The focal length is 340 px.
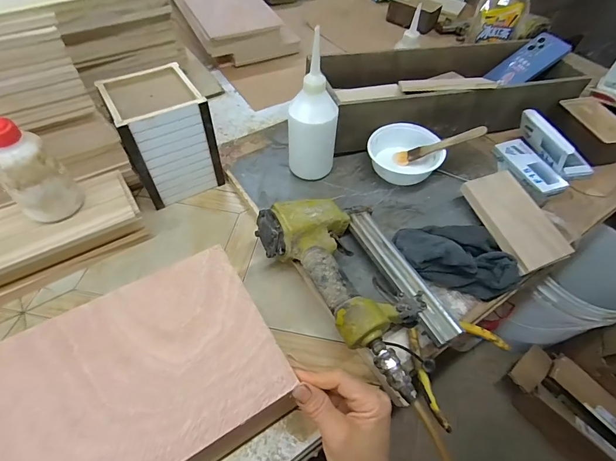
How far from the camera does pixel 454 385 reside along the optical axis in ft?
3.523

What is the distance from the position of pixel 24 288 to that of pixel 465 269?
21.05 inches

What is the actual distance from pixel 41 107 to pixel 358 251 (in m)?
0.410

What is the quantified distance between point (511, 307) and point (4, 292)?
39.45 inches

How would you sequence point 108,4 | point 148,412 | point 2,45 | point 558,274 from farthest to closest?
point 558,274
point 108,4
point 2,45
point 148,412

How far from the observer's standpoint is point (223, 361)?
0.291 m

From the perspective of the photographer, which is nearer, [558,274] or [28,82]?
[28,82]

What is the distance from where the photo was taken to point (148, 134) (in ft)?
1.358

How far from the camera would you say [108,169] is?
1.528 feet

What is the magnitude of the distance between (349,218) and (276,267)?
118 millimetres

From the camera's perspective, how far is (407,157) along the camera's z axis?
0.551 meters

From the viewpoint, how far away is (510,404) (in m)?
1.007

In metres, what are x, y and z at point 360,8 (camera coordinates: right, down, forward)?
(0.151, -0.635, 0.973)

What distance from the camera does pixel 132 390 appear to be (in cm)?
27.3

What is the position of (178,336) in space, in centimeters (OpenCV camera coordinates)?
(-11.5, 9.4, 30.1)

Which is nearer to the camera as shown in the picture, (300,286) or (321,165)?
(300,286)

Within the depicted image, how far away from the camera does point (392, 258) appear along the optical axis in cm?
43.5

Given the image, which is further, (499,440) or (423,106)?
(499,440)

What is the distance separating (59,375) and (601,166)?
81.7 centimetres

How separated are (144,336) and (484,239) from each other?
0.435 meters

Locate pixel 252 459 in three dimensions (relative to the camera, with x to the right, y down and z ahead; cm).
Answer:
(-5.3, 21.8, 32.4)

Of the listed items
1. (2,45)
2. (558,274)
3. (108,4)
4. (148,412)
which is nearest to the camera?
(148,412)

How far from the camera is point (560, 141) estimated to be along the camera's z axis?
553 mm
